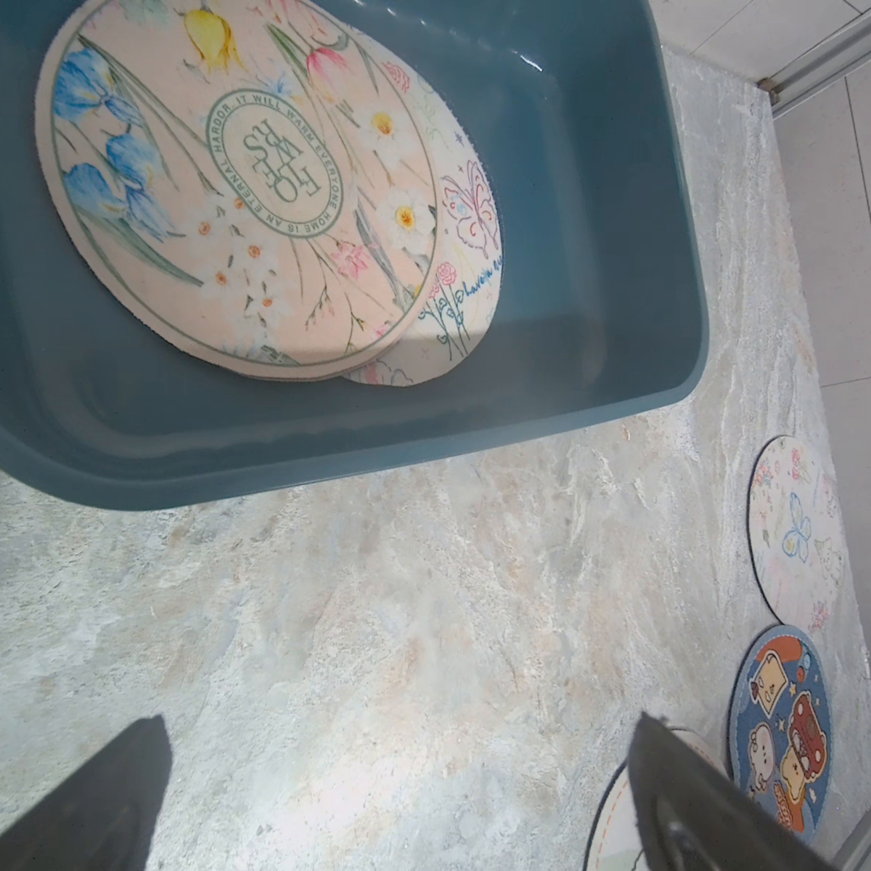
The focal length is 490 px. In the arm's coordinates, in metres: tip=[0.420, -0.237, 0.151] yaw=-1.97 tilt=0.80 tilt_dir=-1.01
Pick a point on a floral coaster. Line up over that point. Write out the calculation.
Floral coaster: pixel (242, 197)
Where the gripper would land: (249, 618)
Gap right in the picture: about -0.015 m
Gap up in the picture: about 0.166 m
Picture right, in the arm's axes = (cos(yaw), sin(yaw)) = (cos(-1.97), sin(-1.97)) = (-0.389, -0.921)
Picture up, in the arm's axes = (-sin(yaw), cos(yaw)) = (0.921, -0.389)
Move = gap right * picture right + gap up * picture up = -0.015 * (-0.389, -0.921) + 0.166 * (0.921, -0.389) = (0.159, -0.051) m
Target = tip + move = (0.420, -0.237) + (0.159, -0.051) = (0.579, -0.288) m
Distance to move = sqrt(0.159^2 + (-0.051)^2) = 0.167 m
Lined up before moving (within 0.02 m)? 0.167 >= 0.02, so no
